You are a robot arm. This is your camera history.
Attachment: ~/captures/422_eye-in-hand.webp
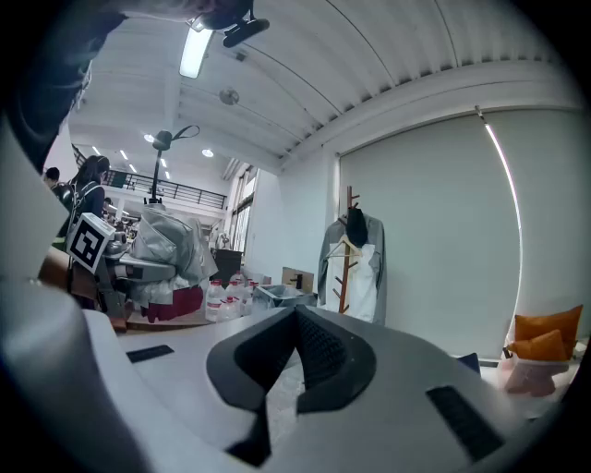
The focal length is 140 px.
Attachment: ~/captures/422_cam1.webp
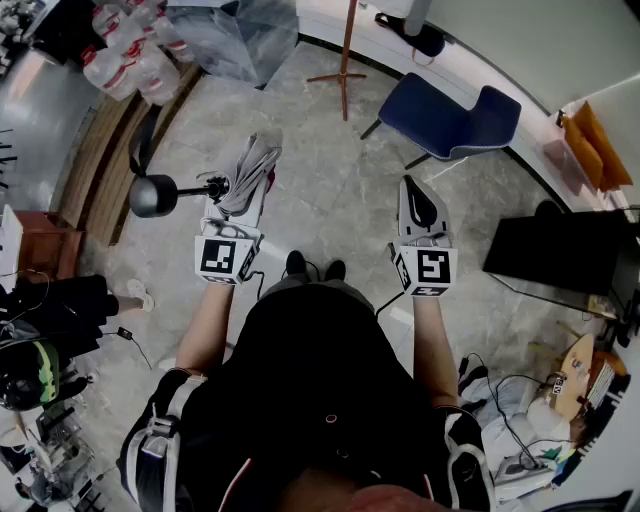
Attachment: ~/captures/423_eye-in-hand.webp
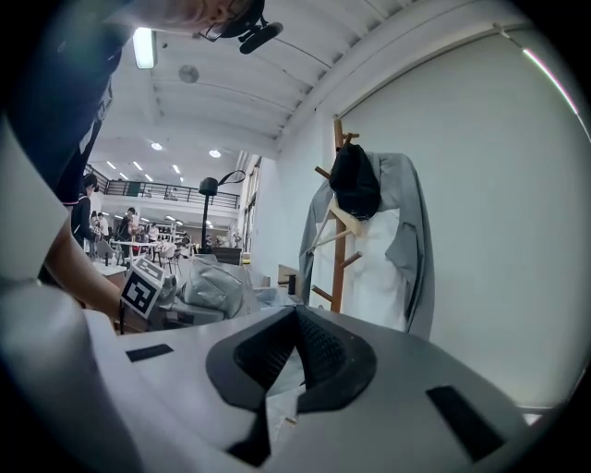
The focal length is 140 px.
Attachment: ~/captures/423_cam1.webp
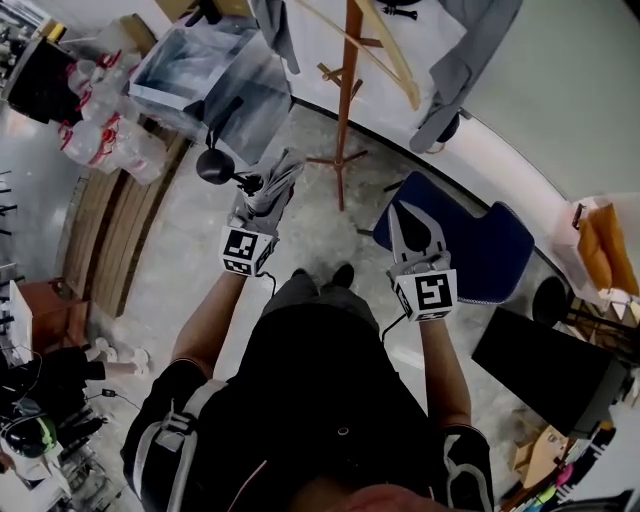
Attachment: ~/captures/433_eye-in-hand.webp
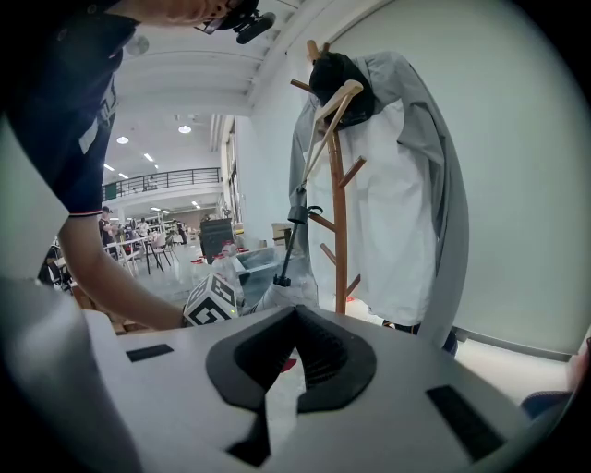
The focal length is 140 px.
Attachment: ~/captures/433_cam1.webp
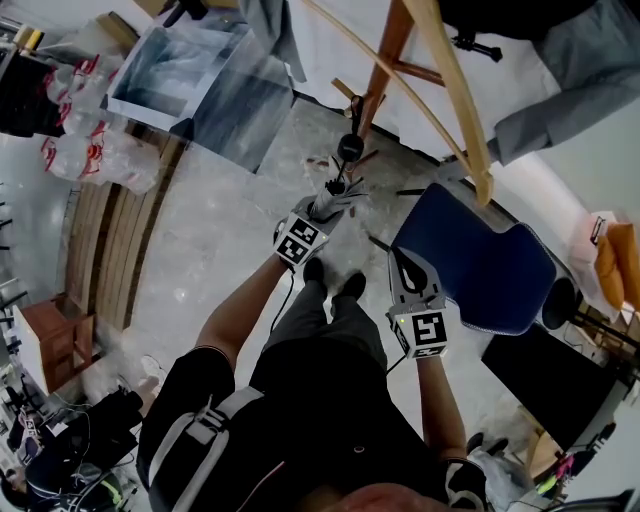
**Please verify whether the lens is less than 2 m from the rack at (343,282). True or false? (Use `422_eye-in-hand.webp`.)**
true

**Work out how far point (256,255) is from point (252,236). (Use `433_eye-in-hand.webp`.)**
It's about 1.27 m.

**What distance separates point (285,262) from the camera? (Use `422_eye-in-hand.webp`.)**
That's 1.96 m.

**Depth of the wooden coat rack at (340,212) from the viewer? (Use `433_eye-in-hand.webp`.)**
I'd estimate 0.34 m.

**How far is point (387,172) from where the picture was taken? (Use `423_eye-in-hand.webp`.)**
Looks like 0.33 m.

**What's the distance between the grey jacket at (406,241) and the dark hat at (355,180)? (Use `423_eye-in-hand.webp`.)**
Looks like 0.22 m.

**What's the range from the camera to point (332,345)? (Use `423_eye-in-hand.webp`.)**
Maybe 0.06 m.

